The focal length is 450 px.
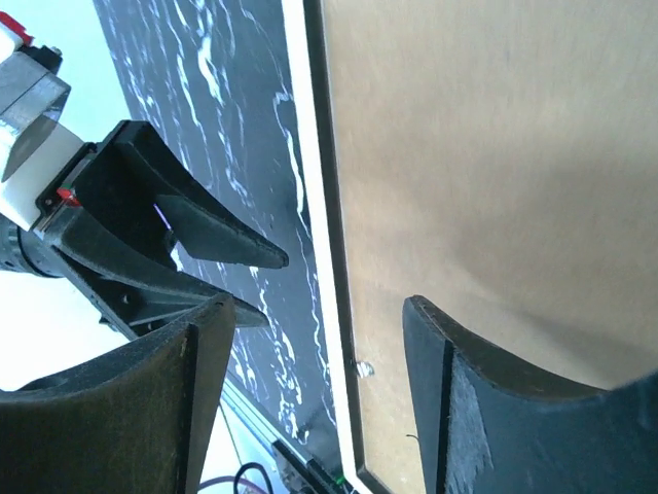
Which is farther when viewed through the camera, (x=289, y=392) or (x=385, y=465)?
(x=289, y=392)

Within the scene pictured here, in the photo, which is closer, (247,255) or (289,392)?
(247,255)

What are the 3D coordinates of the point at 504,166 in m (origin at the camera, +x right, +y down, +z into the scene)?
(0.057, -0.026, 0.144)

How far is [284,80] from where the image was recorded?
0.236m

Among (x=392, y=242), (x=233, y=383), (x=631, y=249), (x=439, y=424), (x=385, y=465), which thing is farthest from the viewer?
(x=233, y=383)

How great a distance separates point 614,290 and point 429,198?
7.1 cm

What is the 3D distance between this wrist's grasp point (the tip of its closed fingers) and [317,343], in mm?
182

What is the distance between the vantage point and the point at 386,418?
25.8 cm

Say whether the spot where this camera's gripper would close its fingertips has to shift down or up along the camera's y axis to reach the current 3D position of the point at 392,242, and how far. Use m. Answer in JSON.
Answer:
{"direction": "up", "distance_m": 0.021}

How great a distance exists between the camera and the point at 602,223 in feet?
0.412

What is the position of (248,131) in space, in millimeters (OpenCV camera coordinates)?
(-52, -75, 291)

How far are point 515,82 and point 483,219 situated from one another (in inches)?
1.86

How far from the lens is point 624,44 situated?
107 mm

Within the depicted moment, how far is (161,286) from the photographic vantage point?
23.3 centimetres

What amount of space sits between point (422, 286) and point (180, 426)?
122 mm

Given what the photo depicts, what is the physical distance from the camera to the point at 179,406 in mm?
100

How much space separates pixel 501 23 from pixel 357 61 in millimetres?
63

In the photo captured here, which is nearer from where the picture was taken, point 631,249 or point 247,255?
point 631,249

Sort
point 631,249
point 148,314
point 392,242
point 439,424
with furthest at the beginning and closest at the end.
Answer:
point 148,314 → point 392,242 → point 631,249 → point 439,424

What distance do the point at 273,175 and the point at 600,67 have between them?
0.202 meters

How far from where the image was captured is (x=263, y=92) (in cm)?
25.7

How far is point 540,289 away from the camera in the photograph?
0.149 metres

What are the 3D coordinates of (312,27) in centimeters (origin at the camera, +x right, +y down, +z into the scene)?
(-0.7, -8.8, 17.9)

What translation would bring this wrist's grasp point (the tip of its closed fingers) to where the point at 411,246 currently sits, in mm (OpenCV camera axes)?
(40, -19, 42)

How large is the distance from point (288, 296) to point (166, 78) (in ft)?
0.702

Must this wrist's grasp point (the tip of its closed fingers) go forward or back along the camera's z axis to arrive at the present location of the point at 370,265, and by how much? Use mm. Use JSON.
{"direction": "forward", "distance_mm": 70}

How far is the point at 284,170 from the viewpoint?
0.271 m
